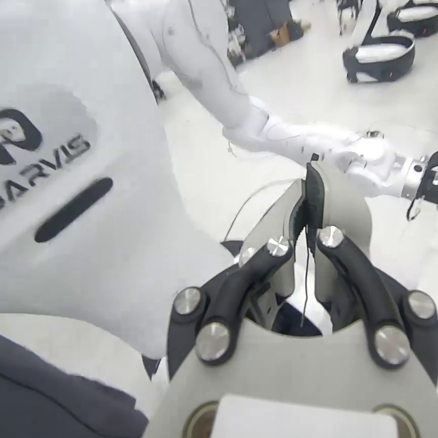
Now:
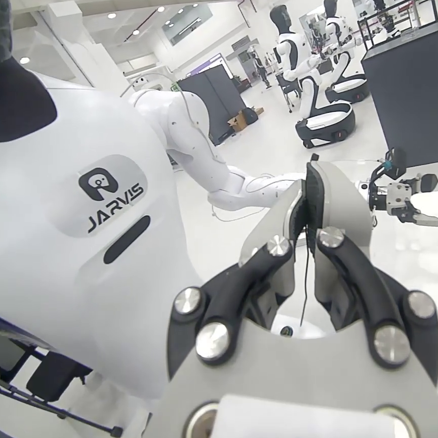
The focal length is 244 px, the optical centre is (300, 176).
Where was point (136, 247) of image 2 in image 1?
[89, 219]
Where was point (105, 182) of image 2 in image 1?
[19, 134]
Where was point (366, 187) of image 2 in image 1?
[421, 170]
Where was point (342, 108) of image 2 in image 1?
[402, 42]
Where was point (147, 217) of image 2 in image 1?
[106, 181]
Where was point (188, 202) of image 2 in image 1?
[214, 118]
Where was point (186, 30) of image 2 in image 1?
out of view
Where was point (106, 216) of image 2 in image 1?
[22, 189]
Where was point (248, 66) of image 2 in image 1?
out of view
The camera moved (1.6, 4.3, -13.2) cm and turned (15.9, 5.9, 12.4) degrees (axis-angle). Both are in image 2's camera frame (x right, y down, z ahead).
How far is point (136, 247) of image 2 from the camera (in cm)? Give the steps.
Match in image 1: (89, 219)
Lens distortion: too large to triangulate
Estimated depth ~ 29.4 cm
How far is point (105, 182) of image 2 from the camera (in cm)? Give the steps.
Match in image 1: (19, 134)
Lens distortion: too large to triangulate
Estimated depth ~ 24.7 cm
